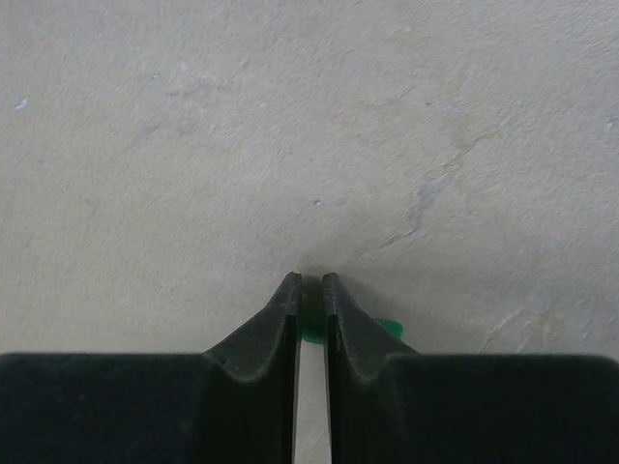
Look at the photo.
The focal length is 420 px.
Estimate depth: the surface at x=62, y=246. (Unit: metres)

0.169 metres

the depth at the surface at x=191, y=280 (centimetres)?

16.2 centimetres

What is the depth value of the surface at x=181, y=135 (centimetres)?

14.8 centimetres

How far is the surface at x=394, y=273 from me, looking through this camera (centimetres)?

14.6 centimetres

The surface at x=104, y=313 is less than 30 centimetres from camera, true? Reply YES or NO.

YES

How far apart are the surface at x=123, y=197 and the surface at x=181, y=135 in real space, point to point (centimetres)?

3.4 centimetres

